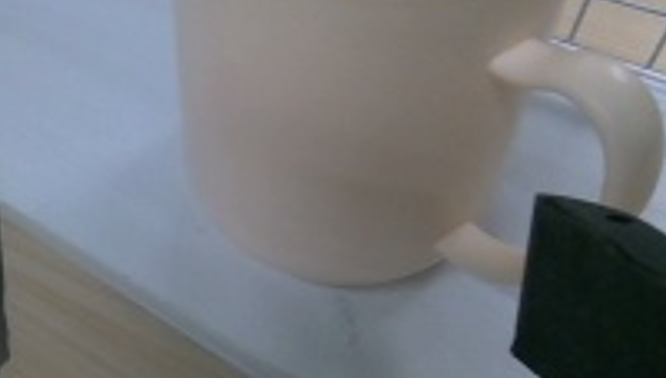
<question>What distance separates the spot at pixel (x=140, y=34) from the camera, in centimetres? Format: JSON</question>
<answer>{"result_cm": 24.7}</answer>
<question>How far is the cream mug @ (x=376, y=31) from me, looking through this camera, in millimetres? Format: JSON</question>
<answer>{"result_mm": 123}</answer>
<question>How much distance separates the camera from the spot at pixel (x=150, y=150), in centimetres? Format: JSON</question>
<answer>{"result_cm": 21.3}</answer>
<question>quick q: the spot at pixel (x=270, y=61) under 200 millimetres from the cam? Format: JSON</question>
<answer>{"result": true}</answer>
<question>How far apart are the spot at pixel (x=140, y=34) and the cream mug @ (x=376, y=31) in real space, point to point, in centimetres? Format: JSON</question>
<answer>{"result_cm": 14.8}</answer>
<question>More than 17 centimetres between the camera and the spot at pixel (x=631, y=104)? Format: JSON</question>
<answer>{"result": false}</answer>
